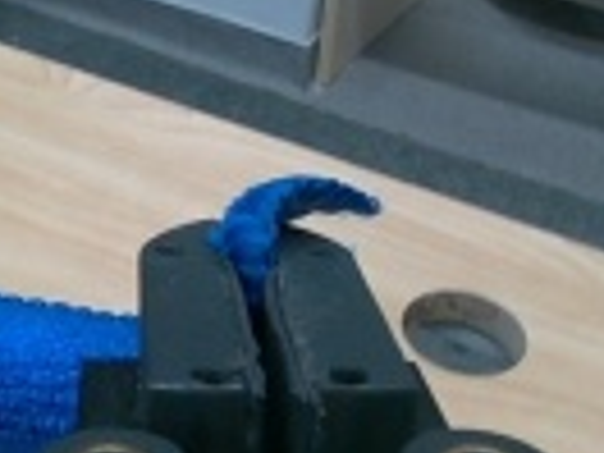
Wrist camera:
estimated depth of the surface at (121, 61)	172.9cm.
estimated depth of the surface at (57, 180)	46.9cm.
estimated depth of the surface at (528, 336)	41.8cm.
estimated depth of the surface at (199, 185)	47.8cm.
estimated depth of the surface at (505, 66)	182.0cm.
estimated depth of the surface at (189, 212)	46.0cm.
